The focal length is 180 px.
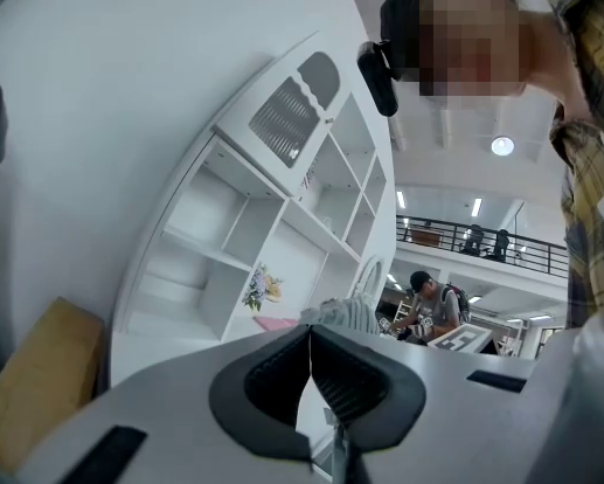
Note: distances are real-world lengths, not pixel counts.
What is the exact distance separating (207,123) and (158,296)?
59.3 centimetres

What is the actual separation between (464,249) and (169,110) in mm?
5575

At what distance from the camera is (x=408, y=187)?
524.0cm

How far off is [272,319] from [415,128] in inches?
253.34

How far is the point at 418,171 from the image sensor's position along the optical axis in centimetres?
497.9

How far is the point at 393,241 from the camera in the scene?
242.1 cm

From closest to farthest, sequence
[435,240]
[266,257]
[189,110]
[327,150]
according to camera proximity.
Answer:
[189,110]
[327,150]
[266,257]
[435,240]

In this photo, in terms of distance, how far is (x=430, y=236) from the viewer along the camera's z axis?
14.151ft

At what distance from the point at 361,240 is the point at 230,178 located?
82.6 cm

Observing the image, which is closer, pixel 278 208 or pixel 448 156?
pixel 278 208

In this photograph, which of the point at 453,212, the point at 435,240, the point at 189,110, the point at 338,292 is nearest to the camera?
the point at 189,110

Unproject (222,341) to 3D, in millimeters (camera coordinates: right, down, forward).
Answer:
(-234, 294, 456)

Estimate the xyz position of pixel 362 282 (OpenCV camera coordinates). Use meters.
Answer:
(0.621, 0.415, 1.726)

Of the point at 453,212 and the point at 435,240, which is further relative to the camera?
the point at 453,212

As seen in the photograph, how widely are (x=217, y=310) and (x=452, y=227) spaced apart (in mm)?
6448

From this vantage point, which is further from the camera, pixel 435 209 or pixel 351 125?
pixel 435 209

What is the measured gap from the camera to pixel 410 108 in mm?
3837

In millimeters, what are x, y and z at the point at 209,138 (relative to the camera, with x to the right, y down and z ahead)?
(-207, -230, 335)

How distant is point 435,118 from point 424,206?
290.8cm

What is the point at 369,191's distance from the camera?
1.15 m

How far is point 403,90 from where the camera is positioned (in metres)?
3.44

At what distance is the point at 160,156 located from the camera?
403mm

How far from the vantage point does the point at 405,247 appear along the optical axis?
405.6 cm
